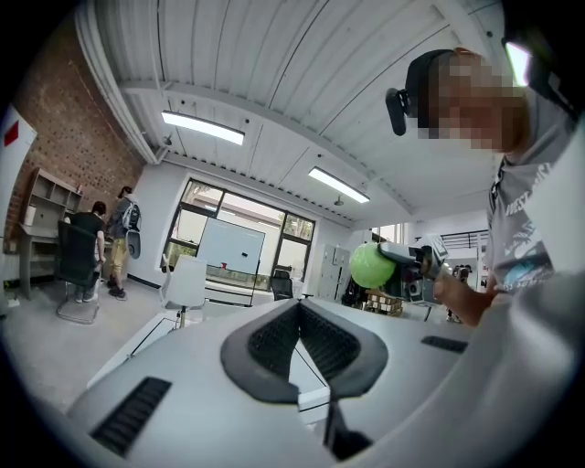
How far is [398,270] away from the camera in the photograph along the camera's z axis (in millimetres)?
241

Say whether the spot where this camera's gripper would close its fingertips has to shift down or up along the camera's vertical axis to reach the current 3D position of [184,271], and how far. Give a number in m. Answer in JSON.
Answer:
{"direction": "down", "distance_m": 0.093}

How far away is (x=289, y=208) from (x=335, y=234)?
1.600 meters

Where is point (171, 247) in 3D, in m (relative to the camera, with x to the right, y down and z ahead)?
(-2.868, 0.310, 2.570)

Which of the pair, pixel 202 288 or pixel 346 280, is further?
pixel 346 280

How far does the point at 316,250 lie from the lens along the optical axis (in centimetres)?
357.1

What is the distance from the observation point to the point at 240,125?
161.3 cm

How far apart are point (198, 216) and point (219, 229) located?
101.3 centimetres

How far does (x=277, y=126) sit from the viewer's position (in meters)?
1.381

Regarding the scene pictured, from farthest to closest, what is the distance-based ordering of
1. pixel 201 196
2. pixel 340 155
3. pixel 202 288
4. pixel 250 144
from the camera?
pixel 201 196, pixel 250 144, pixel 340 155, pixel 202 288

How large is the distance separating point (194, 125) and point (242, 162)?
1.287m

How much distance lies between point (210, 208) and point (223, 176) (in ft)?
2.701

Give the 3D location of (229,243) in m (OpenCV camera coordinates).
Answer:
(-1.253, 0.187, 2.507)

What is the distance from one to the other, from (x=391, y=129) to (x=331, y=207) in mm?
2642

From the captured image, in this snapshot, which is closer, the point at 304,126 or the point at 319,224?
the point at 304,126

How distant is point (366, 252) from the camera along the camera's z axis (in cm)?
24.4

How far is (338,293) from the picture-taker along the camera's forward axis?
11.034ft

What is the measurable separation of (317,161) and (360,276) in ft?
7.516

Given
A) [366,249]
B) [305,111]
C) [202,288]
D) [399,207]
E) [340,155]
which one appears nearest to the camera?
[366,249]

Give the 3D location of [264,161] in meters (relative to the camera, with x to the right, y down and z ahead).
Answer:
(-0.569, -1.357, 2.375)

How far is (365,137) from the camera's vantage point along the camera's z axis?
1450 millimetres

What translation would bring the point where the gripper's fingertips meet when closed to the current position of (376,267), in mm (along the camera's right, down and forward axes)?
(138, 7, 115)

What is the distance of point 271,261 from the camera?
3.487 metres

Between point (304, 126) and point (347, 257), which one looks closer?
point (304, 126)

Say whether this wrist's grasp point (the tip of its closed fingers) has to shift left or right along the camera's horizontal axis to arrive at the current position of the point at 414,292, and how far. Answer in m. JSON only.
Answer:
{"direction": "right", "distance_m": 0.223}

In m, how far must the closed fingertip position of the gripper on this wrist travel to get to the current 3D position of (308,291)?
3.591

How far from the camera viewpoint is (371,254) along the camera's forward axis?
236mm
